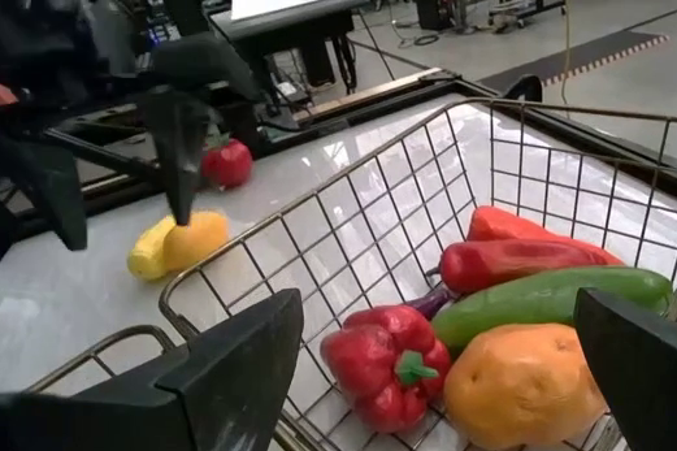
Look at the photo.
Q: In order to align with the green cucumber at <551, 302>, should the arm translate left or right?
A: Right
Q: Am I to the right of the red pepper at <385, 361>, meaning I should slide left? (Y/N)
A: Y
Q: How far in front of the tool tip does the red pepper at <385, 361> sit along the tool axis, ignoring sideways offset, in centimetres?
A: 11.0 cm
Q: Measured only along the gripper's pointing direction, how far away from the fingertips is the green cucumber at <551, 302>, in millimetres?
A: 149 mm
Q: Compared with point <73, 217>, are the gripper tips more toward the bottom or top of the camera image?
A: Bottom
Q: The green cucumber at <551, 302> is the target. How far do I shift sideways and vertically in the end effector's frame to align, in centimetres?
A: 8.9 cm right; 8.3 cm down
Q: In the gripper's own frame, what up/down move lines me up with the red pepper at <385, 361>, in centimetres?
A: 10.1 cm down
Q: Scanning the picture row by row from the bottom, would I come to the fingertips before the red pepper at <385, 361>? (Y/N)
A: N
